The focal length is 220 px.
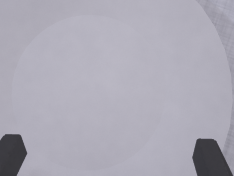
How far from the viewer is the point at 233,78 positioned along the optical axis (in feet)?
0.656

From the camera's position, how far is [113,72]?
0.200 m

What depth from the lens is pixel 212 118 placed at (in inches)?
7.23

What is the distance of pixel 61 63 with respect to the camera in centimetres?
20.2

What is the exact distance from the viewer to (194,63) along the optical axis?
18.9 cm

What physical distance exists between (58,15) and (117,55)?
0.221 ft

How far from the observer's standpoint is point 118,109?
199mm

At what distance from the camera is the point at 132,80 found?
0.654 ft

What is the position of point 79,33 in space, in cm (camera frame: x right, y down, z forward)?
(-3.5, -5.0, 20.3)

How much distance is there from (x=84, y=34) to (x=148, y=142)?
11.4cm

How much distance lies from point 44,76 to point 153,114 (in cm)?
10.4

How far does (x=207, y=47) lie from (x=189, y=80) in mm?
32

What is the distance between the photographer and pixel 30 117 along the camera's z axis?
201 millimetres

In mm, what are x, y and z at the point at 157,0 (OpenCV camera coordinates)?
(37, -78, 191)

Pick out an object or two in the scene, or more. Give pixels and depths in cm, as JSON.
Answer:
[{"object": "plate", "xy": [92, 79], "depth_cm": 20.1}]
